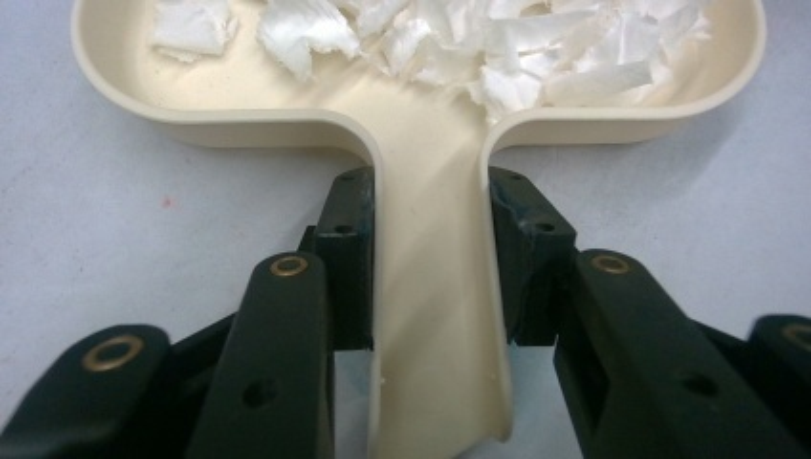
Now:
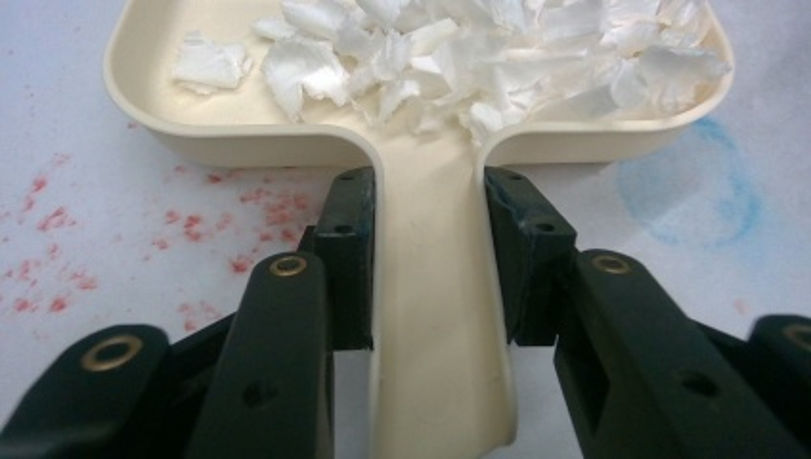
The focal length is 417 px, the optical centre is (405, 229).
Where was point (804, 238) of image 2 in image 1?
hidden
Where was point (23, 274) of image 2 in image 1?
out of view
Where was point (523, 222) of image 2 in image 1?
on the gripper
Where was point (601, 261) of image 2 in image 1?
on the gripper
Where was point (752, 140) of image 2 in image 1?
hidden
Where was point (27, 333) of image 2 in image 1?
out of view
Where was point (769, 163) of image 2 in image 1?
hidden
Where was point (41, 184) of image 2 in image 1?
out of view
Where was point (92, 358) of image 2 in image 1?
on the gripper
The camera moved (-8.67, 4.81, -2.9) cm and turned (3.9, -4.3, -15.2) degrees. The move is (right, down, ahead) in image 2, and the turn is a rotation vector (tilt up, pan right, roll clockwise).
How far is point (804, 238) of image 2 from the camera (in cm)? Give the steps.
Match in image 1: hidden, so can't triangulate
Estimated depth ≈ 13.1 cm
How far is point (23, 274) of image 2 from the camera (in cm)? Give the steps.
Match in image 1: out of view, so can't triangulate
Estimated depth ≈ 12.4 cm
